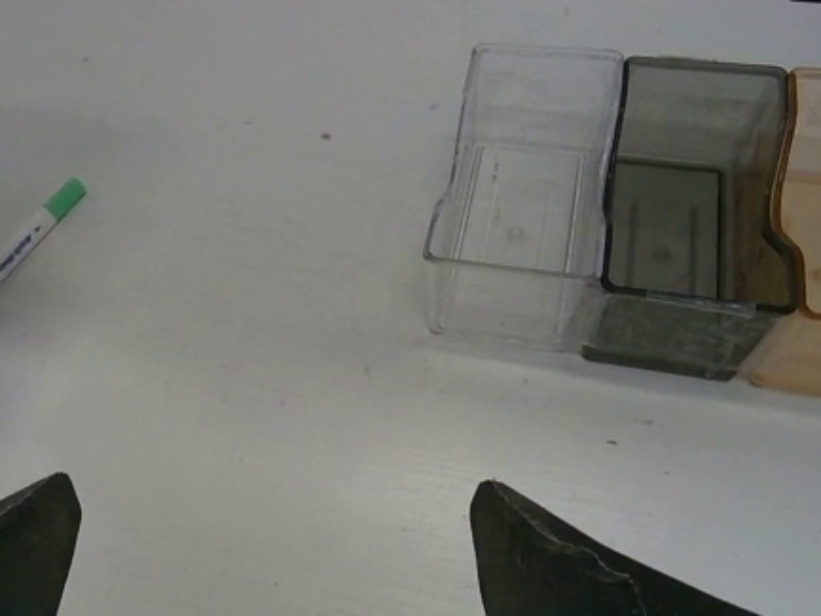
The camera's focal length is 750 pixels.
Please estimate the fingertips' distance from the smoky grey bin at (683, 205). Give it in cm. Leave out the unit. 37.9
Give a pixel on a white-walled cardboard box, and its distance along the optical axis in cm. No white-walled cardboard box in view.
